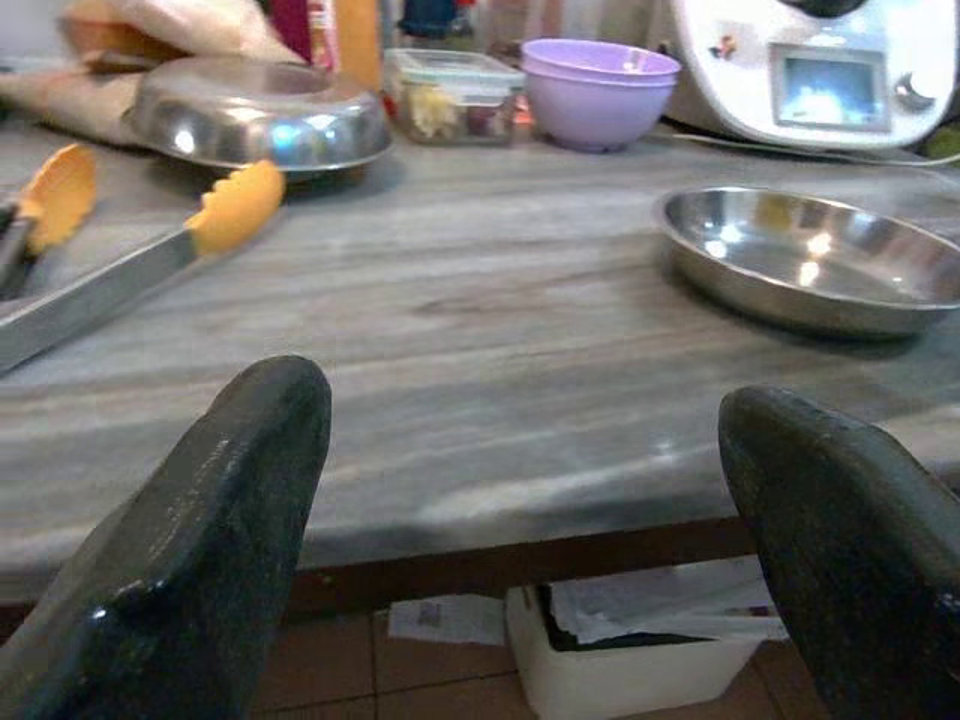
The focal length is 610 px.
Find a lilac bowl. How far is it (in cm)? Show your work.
Location: (591, 116)
Edges: (531, 109), (658, 116)
Size in pixels = √((658 − 531)² + (116 − 109)²) = 127 px
True size ≈ 11.2 cm
Depth = focal length × true size ÷ size in pixels = 610 × 11.2 ÷ 127 = 53.8 cm
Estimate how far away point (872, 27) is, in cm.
59.4
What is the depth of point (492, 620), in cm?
90.7
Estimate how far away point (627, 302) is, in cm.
29.8
